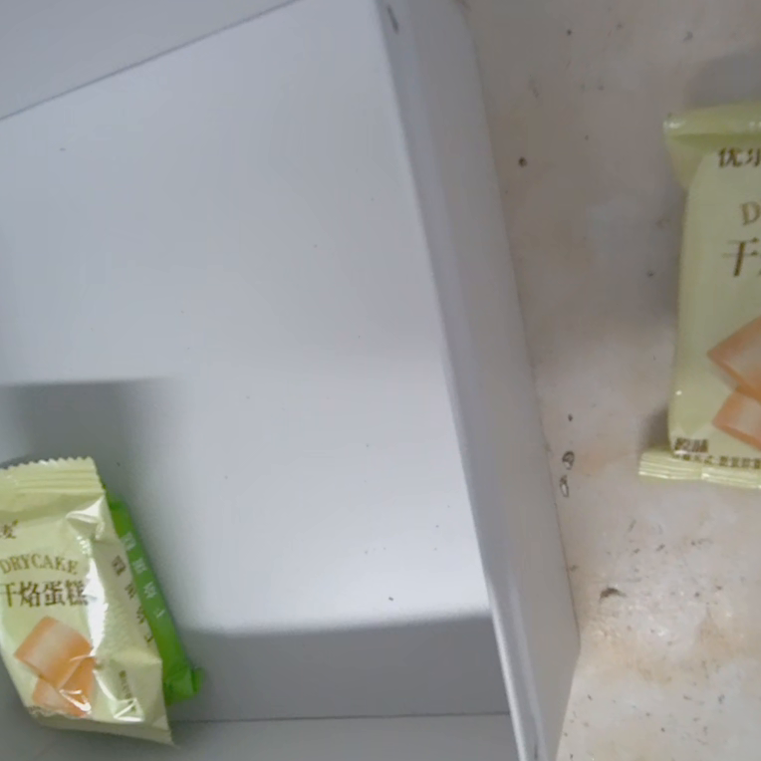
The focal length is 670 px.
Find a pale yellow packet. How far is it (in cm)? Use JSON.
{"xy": [59, 588], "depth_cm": 18.6}
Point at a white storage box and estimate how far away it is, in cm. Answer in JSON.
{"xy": [112, 214], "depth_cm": 18.6}
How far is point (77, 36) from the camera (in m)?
0.154
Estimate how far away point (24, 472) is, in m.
0.181
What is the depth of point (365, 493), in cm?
18.9
